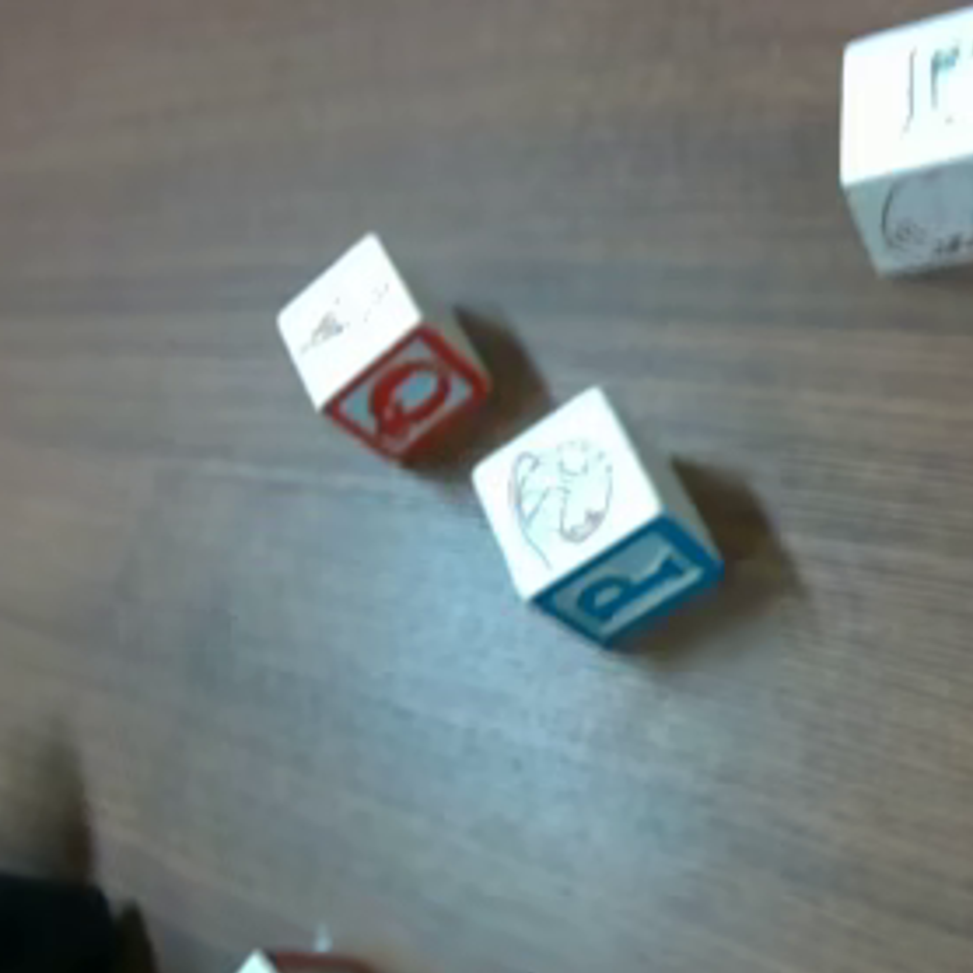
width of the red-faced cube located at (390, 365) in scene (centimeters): 4.2
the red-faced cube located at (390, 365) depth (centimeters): 23.1
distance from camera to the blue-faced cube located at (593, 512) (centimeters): 19.2
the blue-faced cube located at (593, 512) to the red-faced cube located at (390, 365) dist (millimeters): 66
